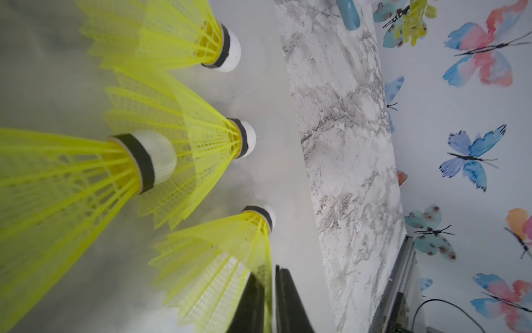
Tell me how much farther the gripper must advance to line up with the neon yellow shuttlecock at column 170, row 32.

4.7cm.

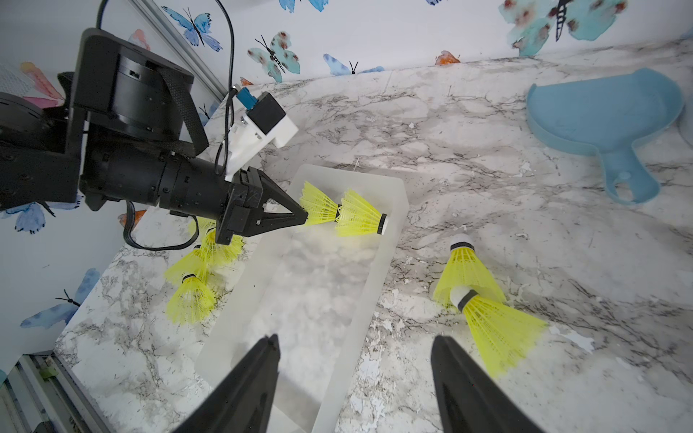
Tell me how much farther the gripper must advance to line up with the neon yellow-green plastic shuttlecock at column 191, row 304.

21.1cm.

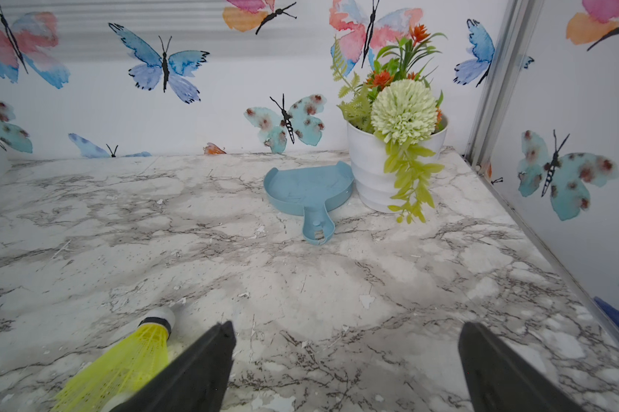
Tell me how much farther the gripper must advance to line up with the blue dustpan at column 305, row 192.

27.9cm.

